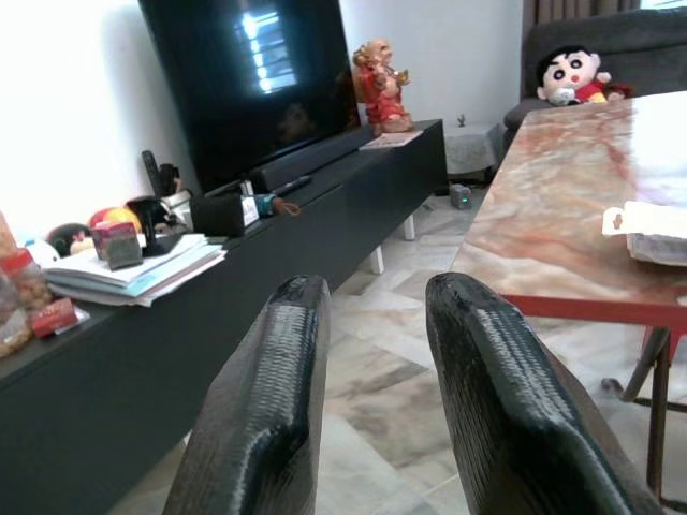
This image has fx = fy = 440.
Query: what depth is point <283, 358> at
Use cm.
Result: Its depth is about 6.2 cm.
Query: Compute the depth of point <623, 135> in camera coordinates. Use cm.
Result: 67.4 cm, roughly.
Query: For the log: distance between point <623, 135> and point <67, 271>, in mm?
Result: Around 1033 mm, point to point.
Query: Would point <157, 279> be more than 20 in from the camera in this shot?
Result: Yes
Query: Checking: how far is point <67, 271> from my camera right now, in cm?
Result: That's 87.2 cm.
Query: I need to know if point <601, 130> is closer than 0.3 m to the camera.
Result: No
